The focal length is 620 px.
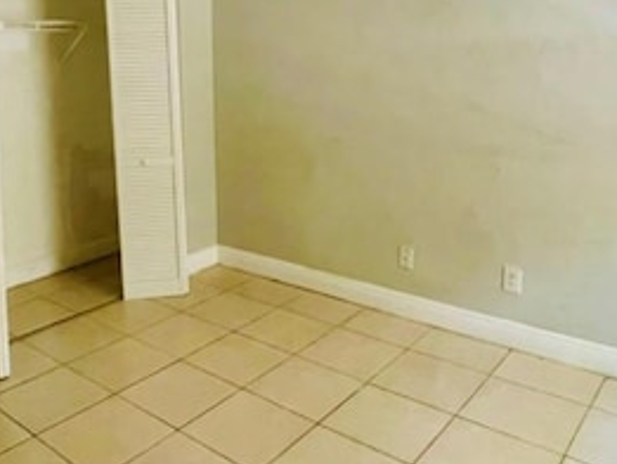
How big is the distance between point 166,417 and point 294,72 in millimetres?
2085

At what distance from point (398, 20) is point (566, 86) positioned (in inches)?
35.1

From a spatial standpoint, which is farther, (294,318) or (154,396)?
(294,318)

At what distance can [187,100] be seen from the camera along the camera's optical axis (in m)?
3.99

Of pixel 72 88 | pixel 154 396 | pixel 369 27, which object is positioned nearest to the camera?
pixel 154 396

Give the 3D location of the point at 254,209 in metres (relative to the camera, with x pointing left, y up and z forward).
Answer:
(0.39, 0.18, 4.19)

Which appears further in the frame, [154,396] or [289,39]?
[289,39]

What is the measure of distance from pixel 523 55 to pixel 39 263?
320 centimetres

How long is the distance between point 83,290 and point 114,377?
1.13 metres

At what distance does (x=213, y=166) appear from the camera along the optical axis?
4.31 m

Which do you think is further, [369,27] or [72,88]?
[72,88]

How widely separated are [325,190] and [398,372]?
1161 mm

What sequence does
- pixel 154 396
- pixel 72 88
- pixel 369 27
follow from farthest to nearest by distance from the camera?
pixel 72 88
pixel 369 27
pixel 154 396

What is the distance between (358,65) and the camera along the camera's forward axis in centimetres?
348

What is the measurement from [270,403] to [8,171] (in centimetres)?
226

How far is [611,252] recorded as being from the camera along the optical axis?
3.04 metres

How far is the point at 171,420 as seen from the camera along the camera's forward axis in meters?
2.70

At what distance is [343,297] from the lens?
3.92 meters

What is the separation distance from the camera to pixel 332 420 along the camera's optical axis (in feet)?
9.11

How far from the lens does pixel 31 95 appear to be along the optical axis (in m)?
3.77

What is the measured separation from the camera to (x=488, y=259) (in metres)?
3.36

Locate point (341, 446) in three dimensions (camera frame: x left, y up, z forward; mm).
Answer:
(-96, -789, 2619)

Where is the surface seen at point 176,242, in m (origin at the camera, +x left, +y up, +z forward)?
(0.84, -0.04, 3.83)
